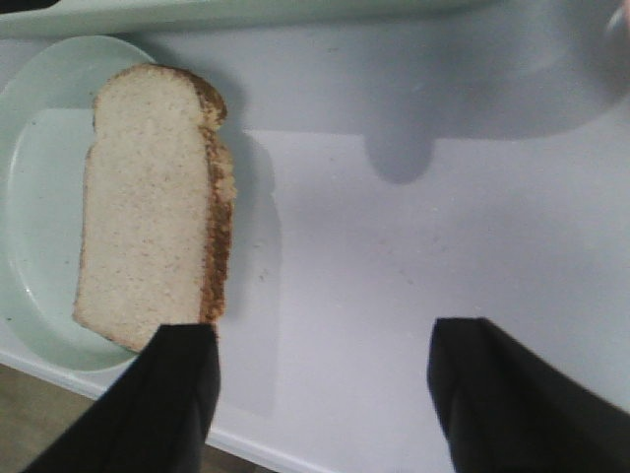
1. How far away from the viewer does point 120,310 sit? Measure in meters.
0.245 m
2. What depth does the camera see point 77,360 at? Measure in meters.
0.281 m
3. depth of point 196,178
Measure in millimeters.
217 mm
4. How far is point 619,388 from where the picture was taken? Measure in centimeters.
17.9 cm
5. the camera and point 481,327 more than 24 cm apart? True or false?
false
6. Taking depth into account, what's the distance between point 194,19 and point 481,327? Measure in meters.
0.177 m
